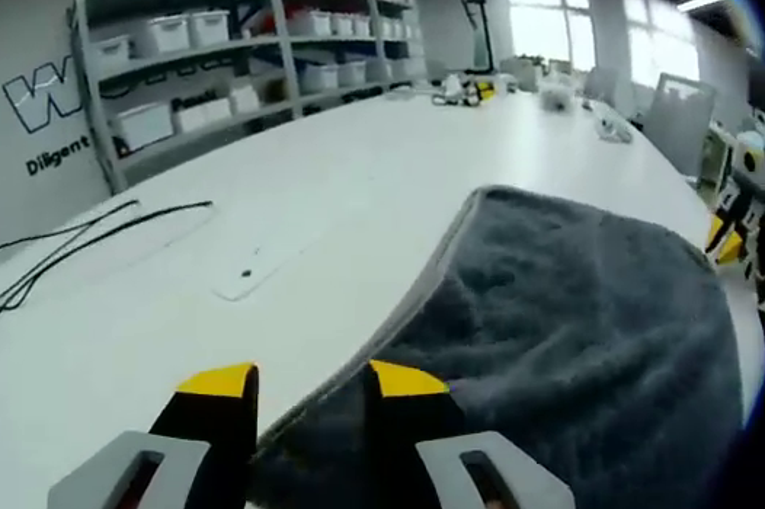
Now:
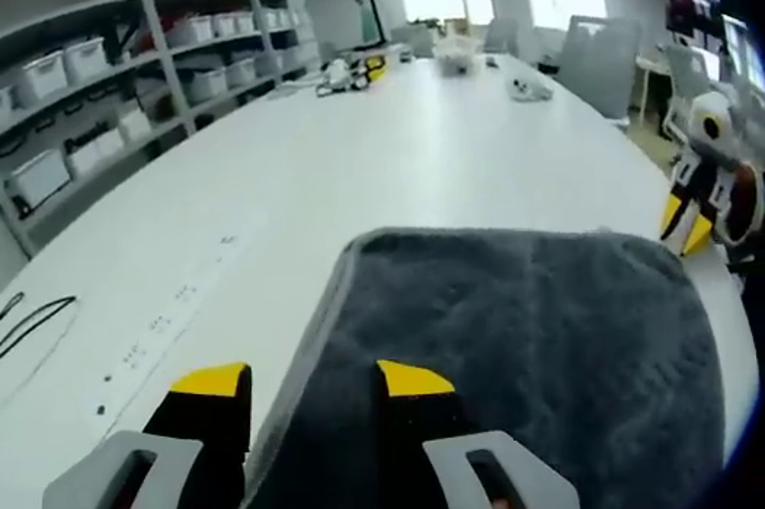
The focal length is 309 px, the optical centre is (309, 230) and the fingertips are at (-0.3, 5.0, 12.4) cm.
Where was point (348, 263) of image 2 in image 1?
[473, 205]
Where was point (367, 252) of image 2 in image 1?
[489, 198]
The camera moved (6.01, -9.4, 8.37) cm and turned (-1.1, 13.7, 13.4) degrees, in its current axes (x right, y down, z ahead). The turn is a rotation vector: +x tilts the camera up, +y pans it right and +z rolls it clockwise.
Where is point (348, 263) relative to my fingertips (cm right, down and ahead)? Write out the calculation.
Match in image 1: (473, 205)
Lens distortion: too large to triangulate
Estimated depth ≈ 25.0 cm
Right of the camera = (x - centre x) * depth / focal length = (348 - 309) * 25.0 / 309 = 3.2 cm
Down from the camera = (y - centre y) * depth / focal length = (263 - 230) * 25.0 / 309 = 2.7 cm
From the fingertips = (right, down, depth) - fingertips = (3.2, 2.7, 25.0) - (-0.3, 5.0, 12.4) = (3.5, -2.3, 12.6) cm
If I closed now, would that point be between the fingertips? no
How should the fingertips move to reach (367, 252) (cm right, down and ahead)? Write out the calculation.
Match in image 1: (489, 198)
Lens distortion: too large to triangulate
Estimated depth ≈ 25.4 cm
Right of the camera = (x - centre x) * depth / focal length = (367 - 309) * 25.4 / 309 = 4.8 cm
Down from the camera = (y - centre y) * depth / focal length = (252 - 230) * 25.4 / 309 = 1.8 cm
From the fingertips = (right, down, depth) - fingertips = (4.8, 1.8, 25.4) - (-0.3, 5.0, 12.4) = (5.1, -3.2, 13.0) cm
If I closed now, would that point be between the fingertips? no
